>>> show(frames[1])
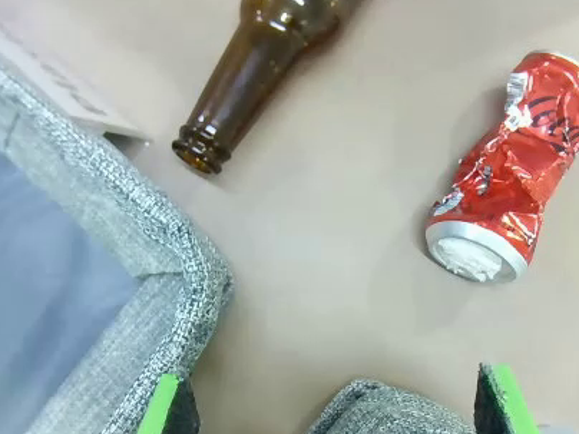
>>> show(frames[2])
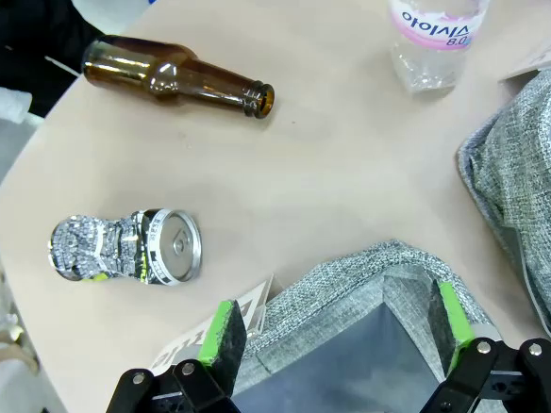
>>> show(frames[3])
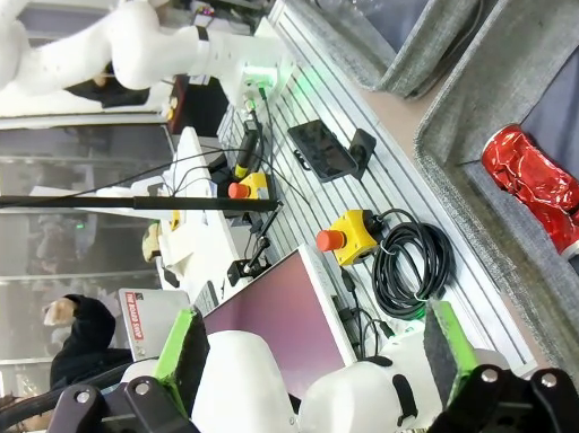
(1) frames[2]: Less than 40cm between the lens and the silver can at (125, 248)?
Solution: Yes
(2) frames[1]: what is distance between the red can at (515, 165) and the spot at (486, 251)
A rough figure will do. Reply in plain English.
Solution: Estimated: 5cm.
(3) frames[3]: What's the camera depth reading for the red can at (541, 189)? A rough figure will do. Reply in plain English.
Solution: 30cm, roughly.
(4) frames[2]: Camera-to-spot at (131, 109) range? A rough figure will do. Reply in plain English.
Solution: It's about 31cm away.
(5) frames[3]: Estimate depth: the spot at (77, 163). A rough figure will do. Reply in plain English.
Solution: 326cm.
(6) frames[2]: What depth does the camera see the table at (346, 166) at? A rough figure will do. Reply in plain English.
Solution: Around 25cm.
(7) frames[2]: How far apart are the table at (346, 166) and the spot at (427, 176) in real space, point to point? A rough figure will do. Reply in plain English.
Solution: It comes to 6cm.
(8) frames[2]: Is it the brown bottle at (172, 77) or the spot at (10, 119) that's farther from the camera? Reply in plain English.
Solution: The spot at (10, 119) is the farther one.
